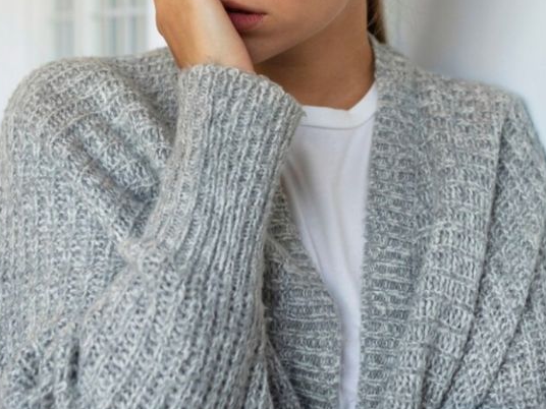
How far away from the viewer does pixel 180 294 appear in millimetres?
800

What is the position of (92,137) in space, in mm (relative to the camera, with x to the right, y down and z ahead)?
(-176, -65, 933)

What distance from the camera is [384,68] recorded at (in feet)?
3.82

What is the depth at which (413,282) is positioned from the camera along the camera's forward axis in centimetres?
103

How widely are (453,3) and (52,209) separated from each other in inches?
25.0

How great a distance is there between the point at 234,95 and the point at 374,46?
1.25ft

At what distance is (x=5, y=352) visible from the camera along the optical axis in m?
0.93

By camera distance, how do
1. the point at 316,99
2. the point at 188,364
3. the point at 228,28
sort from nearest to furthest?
the point at 188,364, the point at 228,28, the point at 316,99

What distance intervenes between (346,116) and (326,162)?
0.07 m

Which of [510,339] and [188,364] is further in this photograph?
[510,339]

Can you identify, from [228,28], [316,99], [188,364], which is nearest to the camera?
[188,364]

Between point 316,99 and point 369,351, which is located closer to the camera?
point 369,351

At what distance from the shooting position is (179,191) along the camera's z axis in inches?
33.4

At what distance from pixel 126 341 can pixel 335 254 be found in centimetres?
33

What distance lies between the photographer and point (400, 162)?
108 centimetres

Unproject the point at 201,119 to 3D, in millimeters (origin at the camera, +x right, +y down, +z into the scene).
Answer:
(-66, -78, 873)

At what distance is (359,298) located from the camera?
3.38 ft

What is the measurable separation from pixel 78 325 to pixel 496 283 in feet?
1.44

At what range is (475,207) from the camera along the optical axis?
1021 mm

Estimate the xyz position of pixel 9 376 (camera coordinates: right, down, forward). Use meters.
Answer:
(-0.24, 0.16, 0.88)

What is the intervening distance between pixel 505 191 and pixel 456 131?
3.5 inches

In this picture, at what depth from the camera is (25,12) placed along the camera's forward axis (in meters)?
2.59
